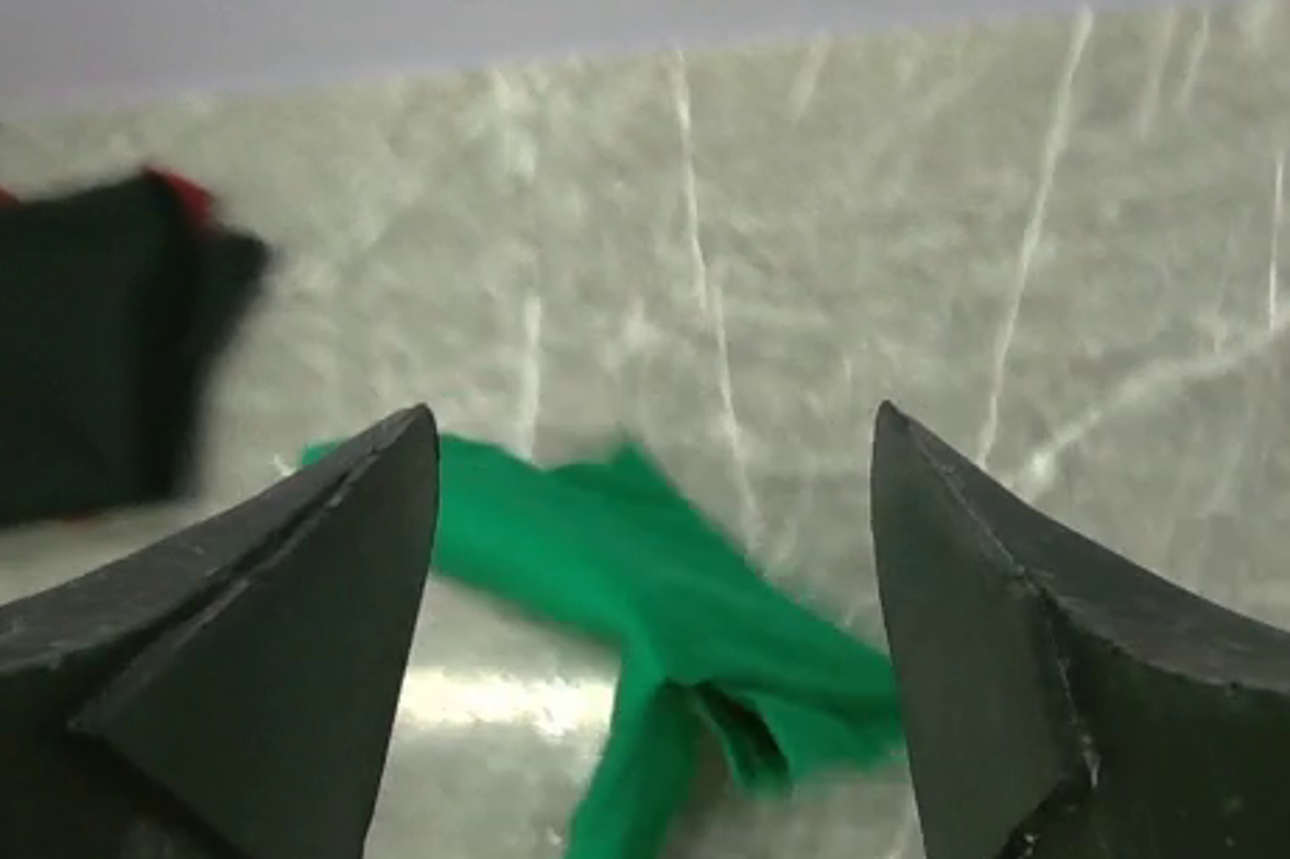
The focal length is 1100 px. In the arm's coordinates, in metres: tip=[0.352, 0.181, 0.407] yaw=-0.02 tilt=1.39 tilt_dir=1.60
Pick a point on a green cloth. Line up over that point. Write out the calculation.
Green cloth: at (594, 547)
Going straight down, the gripper lands at: (922, 764)
Offset right in the image ~ -0.135 m
Offset up in the image ~ 0.091 m
Image right, in the arm's axes = (cos(yaw), sin(yaw)) = (cos(-0.02), sin(-0.02)) = (1.000, -0.020)
Image up, in the arm's axes = (-sin(yaw), cos(yaw)) = (0.020, 1.000)
Move = offset right * image right + offset up * image up = -0.135 * (1.000, -0.020) + 0.091 * (0.020, 1.000) = (-0.133, 0.094) m
New position = tip + move = (0.352, 0.181) + (-0.133, 0.094) = (0.219, 0.275) m
Distance to move = sqrt((-0.133)**2 + 0.094**2) = 0.163 m
Lined up before moving (within 0.02 m)? 0.163 >= 0.02, so no
